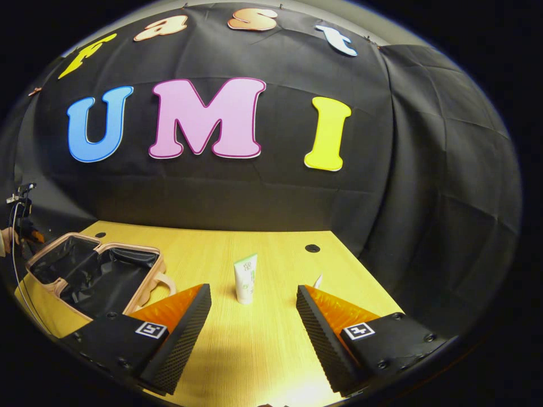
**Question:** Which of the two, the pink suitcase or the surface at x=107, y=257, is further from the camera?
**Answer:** The surface at x=107, y=257.

